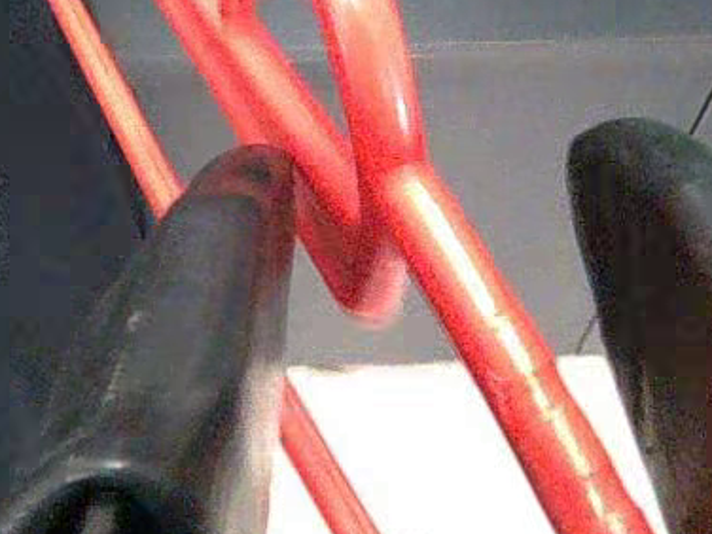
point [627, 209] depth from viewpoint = 3.2 inches.
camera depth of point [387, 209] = 3.3 inches.
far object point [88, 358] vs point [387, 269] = Point [387, 269].
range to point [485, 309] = 3.1 inches.
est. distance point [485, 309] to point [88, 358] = 1.5 inches.
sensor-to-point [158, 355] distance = 2.3 inches.
